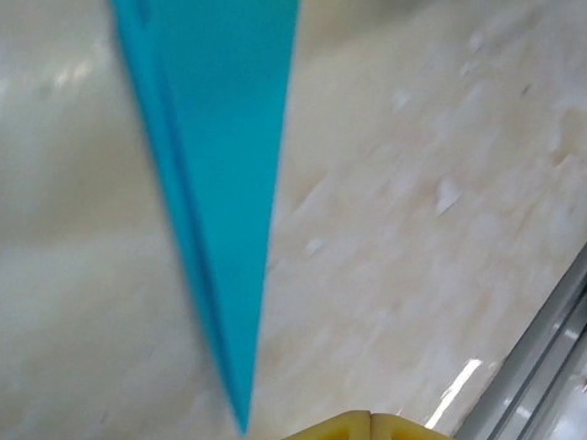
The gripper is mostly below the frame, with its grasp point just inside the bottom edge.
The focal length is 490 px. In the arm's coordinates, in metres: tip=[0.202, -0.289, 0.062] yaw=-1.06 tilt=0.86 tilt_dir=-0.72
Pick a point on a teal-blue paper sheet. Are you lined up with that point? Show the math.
Teal-blue paper sheet: at (206, 26)
Spot straight below the gripper: (237, 369)
Gap right in the picture ≈ -0.004 m
Gap up in the picture ≈ 0.080 m
Picture right, in the arm's axes = (cos(yaw), sin(yaw)) = (cos(-1.06), sin(-1.06)) = (0.489, -0.872)
Picture up, in the arm's axes = (-sin(yaw), cos(yaw)) = (0.872, 0.489)
Move = gap right * picture right + gap up * picture up = -0.004 * (0.489, -0.872) + 0.080 * (0.872, 0.489) = (0.068, 0.043) m
Goal = tip + move = (0.202, -0.289) + (0.068, 0.043) = (0.270, -0.246) m
Length of the move = sqrt(0.068^2 + 0.043^2) = 0.080 m
Lined up (within 0.02 m)? 0.080 >= 0.02, so no
